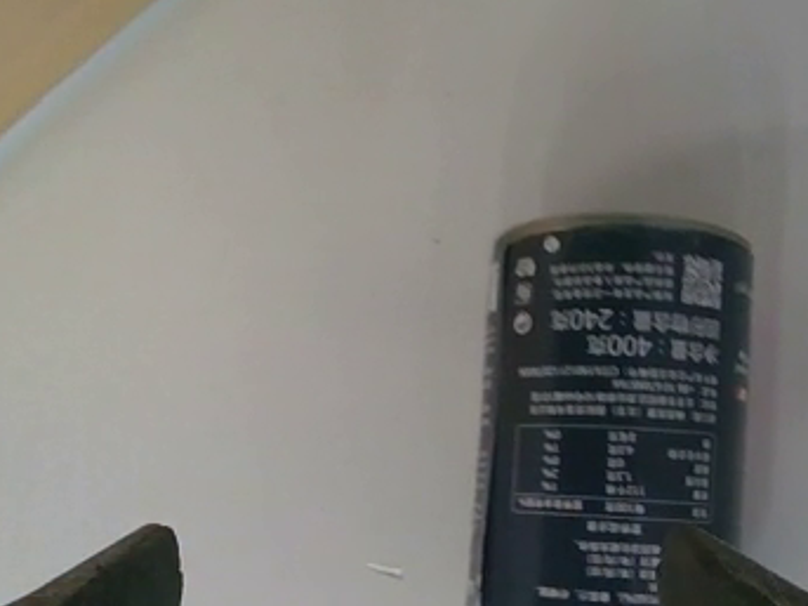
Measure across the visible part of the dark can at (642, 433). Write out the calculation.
Actual span ≈ 6.7 cm
Edge pixels: (483, 423), (744, 441)
Span in the image = sqrt((744 - 483)^2 + (441 - 423)^2) = 262 px
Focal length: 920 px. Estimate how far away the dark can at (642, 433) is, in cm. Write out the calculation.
Depth = focal length * actual span / span in the image = 920 * 6.7 / 262 = 23.5 cm
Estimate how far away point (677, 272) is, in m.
0.226
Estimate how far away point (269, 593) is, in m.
0.327
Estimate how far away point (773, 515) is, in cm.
27.7
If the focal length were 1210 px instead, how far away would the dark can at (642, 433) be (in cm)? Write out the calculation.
Depth = focal length * actual span / span in the image = 1210 * 6.7 / 262 = 30.9 cm
